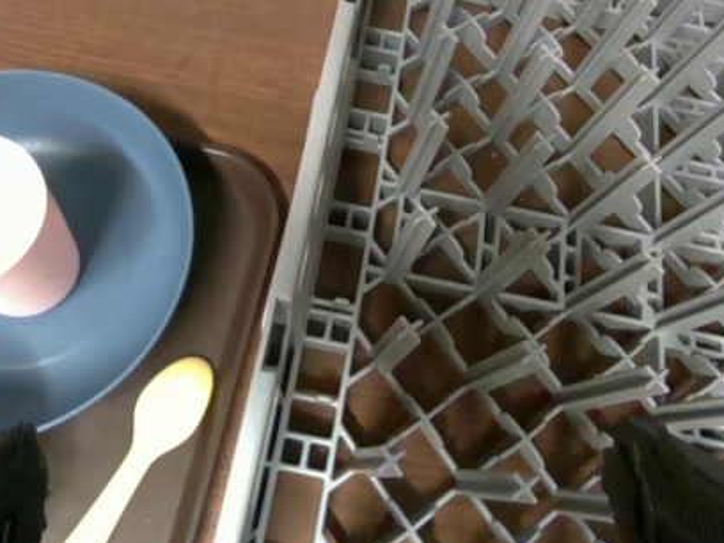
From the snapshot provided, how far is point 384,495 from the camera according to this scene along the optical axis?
11.51 inches

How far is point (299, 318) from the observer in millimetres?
270

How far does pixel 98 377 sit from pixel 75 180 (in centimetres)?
12.6

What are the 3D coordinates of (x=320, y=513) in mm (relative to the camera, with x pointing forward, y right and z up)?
(286, -21, -120)

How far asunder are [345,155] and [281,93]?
6.4cm

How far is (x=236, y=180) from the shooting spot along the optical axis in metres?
0.346

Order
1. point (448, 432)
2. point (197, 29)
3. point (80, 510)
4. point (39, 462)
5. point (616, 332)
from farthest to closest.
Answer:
point (197, 29), point (616, 332), point (448, 432), point (80, 510), point (39, 462)

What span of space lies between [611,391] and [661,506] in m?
0.217

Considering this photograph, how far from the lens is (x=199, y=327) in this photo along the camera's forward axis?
1.039 ft

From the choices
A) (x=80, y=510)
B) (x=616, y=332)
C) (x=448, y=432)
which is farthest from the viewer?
(x=616, y=332)

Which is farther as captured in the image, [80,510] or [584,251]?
[584,251]

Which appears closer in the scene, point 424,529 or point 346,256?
point 424,529

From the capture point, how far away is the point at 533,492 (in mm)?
308

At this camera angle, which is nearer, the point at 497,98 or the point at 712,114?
the point at 712,114

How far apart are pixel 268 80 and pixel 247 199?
0.091m

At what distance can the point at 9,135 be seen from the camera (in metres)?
0.316

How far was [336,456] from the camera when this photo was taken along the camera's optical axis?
295 mm

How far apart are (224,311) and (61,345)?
9.0 centimetres

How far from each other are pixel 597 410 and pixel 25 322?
0.321m

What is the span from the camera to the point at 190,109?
1.195ft

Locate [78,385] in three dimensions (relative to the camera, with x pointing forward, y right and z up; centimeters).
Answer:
(28.4, -14.5, -5.8)

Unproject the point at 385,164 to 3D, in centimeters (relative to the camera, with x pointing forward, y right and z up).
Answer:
(35.4, 1.4, 6.6)

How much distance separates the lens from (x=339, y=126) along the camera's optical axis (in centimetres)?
31.4
